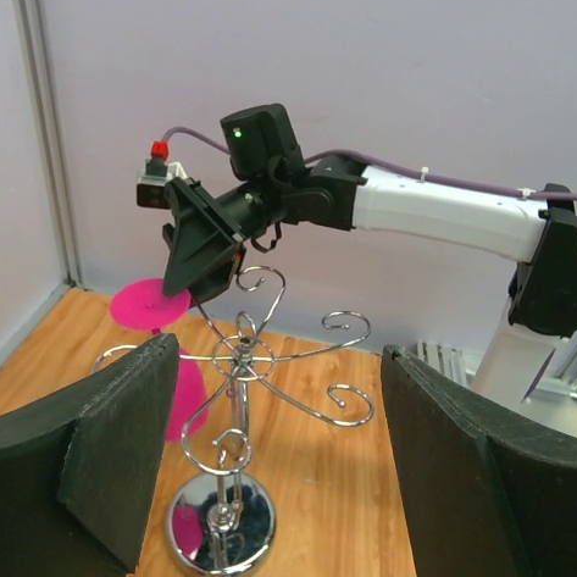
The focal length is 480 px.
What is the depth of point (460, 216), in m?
0.456
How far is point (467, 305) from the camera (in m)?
0.885
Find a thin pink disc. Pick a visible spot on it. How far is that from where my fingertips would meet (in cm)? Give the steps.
Where the fingertips would meet: at (275, 348), depth ≈ 14.9 cm
Thin pink disc: at (142, 308), depth ≈ 44.9 cm
Ahead = object depth − fingertip depth = 44.9 − 14.9 = 30.0 cm
Right of the fingertips ≈ -12.7 cm
Down from the fingertips ≈ 0.0 cm
Straight-line distance = √(ahead² + right² + down²) = √(30.0² + (-12.7)² + 0.0²) = 32.6 cm
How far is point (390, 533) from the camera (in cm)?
64.7
